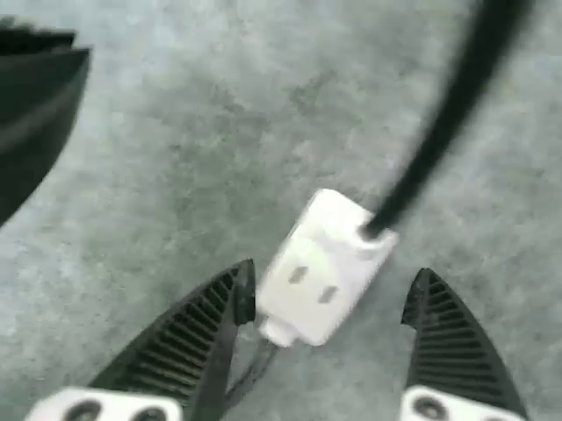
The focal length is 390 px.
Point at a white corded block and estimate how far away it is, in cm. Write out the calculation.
Pixel: (325, 265)
Edge pixels: (279, 249), (357, 301)
Span in pixels = sqrt((357 - 279)**2 + (301 - 249)**2) = 94 px
Real span ~ 3.1 cm
Distance = focal length * real span / span in pixels = 390 * 3.1 / 94 = 12.9 cm
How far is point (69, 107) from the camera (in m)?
0.092
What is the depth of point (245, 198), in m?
0.156
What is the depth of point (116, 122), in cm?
16.2
